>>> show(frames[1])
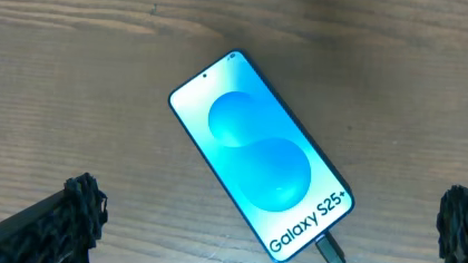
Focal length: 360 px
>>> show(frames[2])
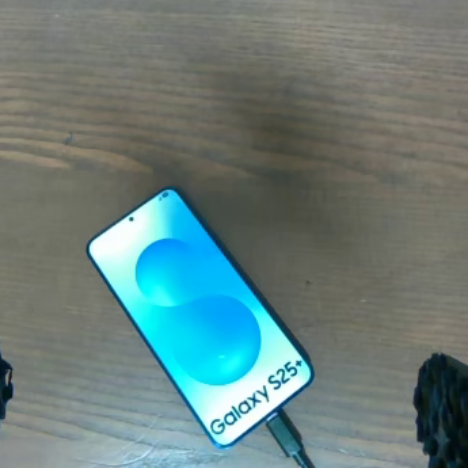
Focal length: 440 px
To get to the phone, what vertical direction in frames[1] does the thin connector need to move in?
Up
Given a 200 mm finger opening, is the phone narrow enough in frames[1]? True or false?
True
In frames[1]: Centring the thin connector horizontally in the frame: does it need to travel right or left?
Left
